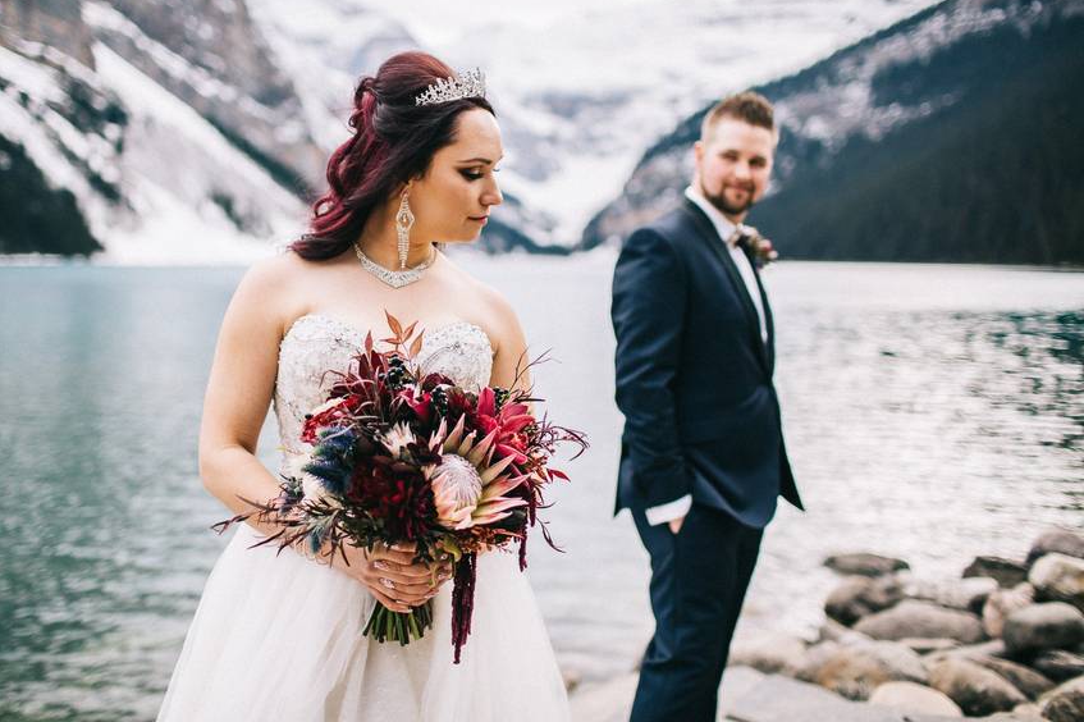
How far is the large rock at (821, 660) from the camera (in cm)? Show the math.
Edge pixels: (794, 672), (840, 672)
Actual size ~ 29.5 cm
Apparent size = 840 - 794 = 46 px
Focal length ~ 870 px
Depth = focal length * actual size / apparent size = 870 * 29.5 / 46 = 557.9 cm
